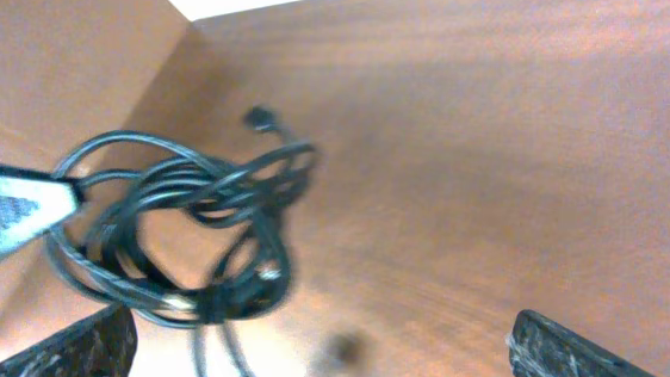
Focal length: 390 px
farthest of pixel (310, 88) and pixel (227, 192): pixel (310, 88)
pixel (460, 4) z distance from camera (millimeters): 456
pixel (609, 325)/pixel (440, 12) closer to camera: pixel (609, 325)
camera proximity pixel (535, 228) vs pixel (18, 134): pixel (535, 228)
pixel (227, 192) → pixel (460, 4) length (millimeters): 399
